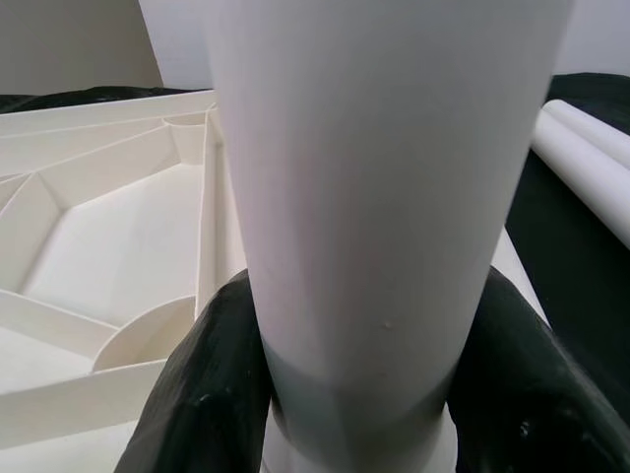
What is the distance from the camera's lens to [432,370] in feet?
0.195

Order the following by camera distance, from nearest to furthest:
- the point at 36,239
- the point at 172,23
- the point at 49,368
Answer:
the point at 49,368 < the point at 36,239 < the point at 172,23

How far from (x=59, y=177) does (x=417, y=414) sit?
0.276 meters

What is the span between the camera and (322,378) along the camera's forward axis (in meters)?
0.058

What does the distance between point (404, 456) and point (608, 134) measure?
27.0 cm

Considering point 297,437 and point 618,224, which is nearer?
point 297,437

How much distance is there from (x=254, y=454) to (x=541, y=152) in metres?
0.278

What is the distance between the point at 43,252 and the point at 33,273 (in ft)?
0.062

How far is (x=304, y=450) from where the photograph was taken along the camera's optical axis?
0.072m

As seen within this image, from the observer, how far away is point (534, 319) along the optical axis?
62mm

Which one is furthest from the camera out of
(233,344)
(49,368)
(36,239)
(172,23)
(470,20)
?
(172,23)

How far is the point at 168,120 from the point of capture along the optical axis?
0.289m

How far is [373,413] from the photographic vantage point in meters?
0.061

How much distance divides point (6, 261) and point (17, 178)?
0.077 metres

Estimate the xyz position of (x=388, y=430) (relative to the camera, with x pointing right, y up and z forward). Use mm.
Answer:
(12, -33, 64)

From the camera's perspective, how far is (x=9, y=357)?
16.0 cm

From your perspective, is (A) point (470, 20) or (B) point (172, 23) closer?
(A) point (470, 20)

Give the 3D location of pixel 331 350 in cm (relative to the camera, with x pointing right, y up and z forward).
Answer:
(0.2, -1.7, 5.5)

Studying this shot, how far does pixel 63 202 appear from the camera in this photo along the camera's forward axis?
10.20 inches

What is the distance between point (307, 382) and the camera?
60 mm

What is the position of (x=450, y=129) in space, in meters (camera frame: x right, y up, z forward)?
(0.016, 0.012, 0.046)

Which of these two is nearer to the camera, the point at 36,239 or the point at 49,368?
the point at 49,368
